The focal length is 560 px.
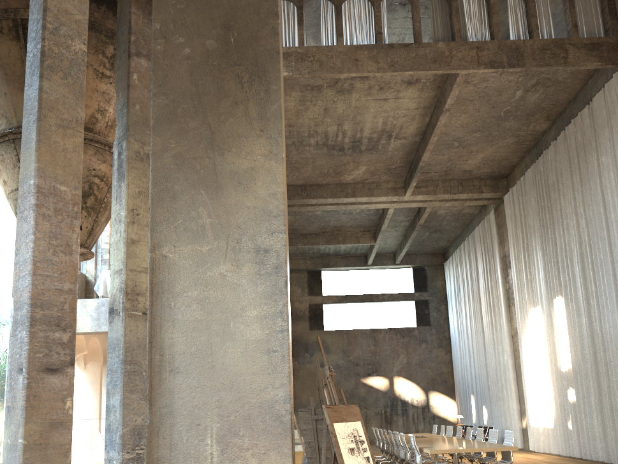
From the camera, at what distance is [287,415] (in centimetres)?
407

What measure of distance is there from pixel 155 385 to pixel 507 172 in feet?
58.1

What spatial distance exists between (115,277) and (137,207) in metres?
0.76

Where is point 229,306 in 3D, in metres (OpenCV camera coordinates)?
(-0.62, 0.57, 4.33)

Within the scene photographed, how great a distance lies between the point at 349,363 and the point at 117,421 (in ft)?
75.4

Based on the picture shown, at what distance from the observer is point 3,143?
696 cm

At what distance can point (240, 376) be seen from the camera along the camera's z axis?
164 inches

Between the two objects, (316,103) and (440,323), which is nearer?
(316,103)

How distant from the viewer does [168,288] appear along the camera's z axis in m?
4.38

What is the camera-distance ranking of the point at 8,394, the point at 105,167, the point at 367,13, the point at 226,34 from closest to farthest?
the point at 8,394 → the point at 226,34 → the point at 105,167 → the point at 367,13

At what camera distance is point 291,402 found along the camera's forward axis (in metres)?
4.10

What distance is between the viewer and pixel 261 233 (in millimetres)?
4519

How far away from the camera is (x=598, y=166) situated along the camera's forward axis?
1359cm

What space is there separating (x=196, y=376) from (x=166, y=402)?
0.95 feet

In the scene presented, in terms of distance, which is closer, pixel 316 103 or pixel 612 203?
pixel 612 203

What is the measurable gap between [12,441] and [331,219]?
20.3 m

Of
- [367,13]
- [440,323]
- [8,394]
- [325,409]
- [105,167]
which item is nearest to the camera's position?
[8,394]

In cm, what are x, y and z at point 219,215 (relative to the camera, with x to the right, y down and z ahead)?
(-72, -13, 457)

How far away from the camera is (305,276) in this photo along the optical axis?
28692 mm

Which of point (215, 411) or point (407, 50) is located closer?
point (215, 411)

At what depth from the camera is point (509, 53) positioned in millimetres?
13063

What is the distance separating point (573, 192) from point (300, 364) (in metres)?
16.3

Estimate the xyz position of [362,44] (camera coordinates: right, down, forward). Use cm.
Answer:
(119, -411, 1313)
